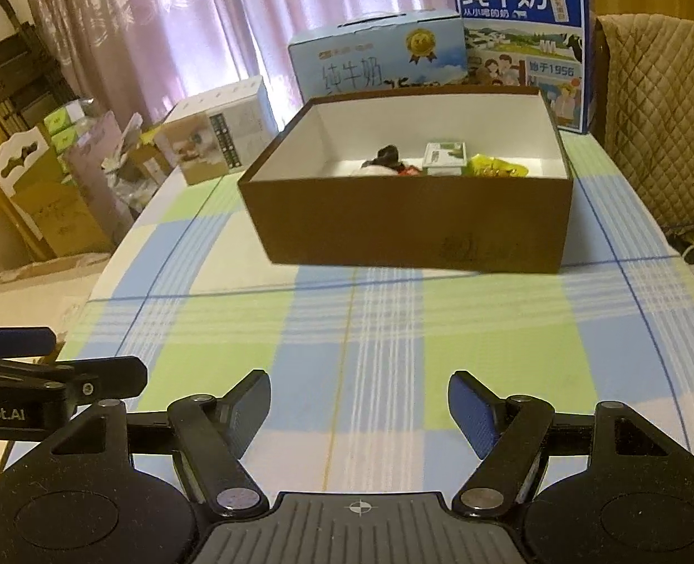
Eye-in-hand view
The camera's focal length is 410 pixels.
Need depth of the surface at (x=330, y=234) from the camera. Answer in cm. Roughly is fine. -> Approximately 45 centimetres
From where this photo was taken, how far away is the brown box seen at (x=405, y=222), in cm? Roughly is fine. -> Approximately 41 centimetres
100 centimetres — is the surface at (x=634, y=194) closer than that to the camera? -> Yes
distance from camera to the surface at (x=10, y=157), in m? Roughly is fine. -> Approximately 1.13 metres
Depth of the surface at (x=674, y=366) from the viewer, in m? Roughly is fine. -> Approximately 0.28 metres
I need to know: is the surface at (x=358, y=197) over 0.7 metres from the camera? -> No
